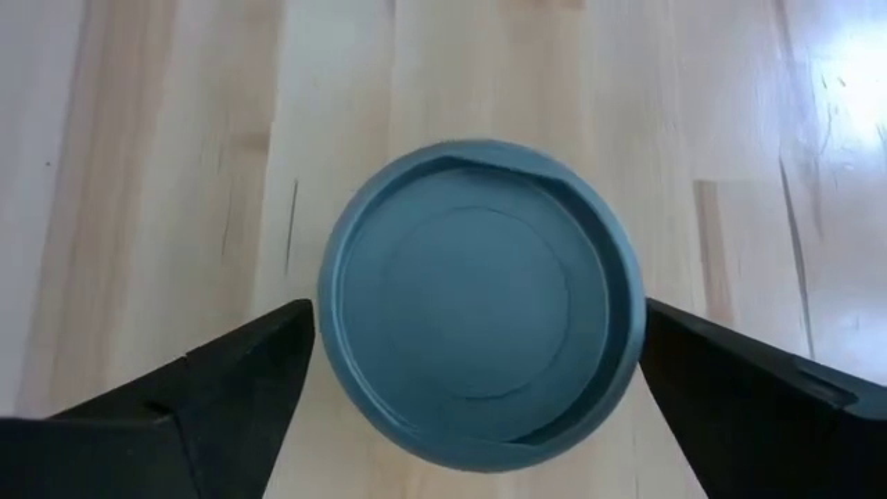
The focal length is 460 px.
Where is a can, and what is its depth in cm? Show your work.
Pixel: (482, 308)
Edges: (362, 186), (599, 423)
Apparent size = sqrt((599 - 362)^2 + (423 - 186)^2) = 335 px
True size ≈ 6.6 cm
Distance = focal length * true size / apparent size = 460 * 6.6 / 335 = 9.1 cm
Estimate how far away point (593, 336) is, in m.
0.092
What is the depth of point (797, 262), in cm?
19.1
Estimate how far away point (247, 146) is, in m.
0.176
